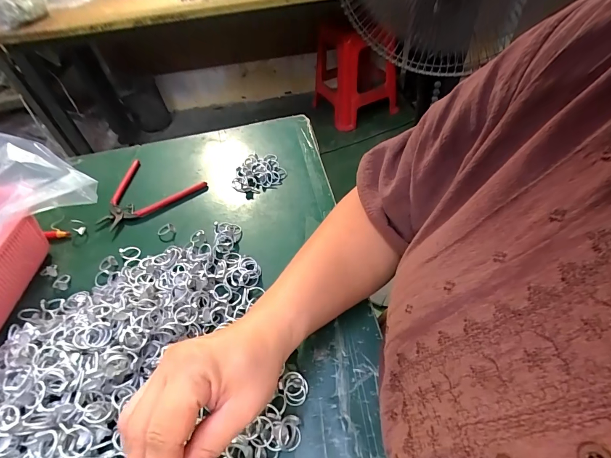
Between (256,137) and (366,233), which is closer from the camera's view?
(366,233)

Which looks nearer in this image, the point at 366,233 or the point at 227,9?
the point at 366,233

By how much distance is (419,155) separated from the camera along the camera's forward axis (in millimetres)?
259

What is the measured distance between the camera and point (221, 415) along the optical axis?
0.195 metres

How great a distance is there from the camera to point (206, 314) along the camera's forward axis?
32.6cm

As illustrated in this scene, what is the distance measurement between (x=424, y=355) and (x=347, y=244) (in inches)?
4.58

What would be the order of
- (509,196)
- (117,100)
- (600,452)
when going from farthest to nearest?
(117,100), (509,196), (600,452)

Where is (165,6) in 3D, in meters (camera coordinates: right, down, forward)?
(-0.454, -0.723, 1.064)

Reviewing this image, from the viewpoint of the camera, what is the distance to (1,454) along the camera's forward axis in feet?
0.814

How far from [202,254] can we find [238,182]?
132mm

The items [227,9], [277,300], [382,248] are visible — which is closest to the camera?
[277,300]

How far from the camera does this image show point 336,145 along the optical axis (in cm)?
171.2

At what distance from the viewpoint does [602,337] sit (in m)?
0.144

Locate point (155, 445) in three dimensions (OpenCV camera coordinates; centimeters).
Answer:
(-7.8, 11.2, 16.9)

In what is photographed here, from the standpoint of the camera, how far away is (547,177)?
17.3 cm

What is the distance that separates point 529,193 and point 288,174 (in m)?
0.336

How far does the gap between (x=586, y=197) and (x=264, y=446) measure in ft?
0.871

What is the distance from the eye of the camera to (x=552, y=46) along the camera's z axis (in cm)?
18.2

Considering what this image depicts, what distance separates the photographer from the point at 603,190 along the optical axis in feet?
0.497

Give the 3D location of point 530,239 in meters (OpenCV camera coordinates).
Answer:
(0.119, 0.005, 0.173)

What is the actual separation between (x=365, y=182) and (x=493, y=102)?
0.424 feet

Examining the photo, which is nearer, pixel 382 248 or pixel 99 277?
pixel 382 248

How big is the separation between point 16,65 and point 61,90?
27.2 cm
